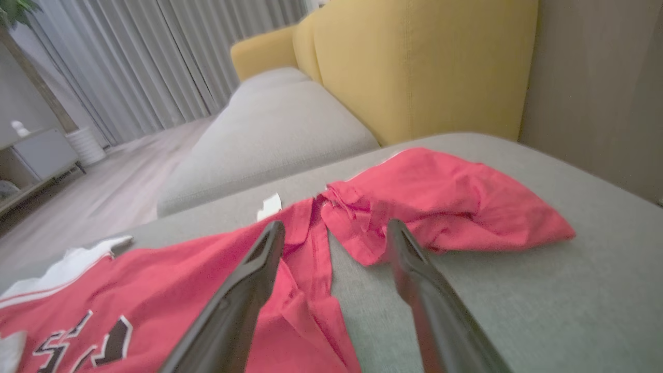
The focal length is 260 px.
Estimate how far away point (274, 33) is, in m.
2.364
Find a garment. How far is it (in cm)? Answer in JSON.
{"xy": [466, 209], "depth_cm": 19.7}
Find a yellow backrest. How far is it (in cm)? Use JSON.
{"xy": [424, 60], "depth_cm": 48.0}
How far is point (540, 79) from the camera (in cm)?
52.6
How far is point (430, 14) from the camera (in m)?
0.439
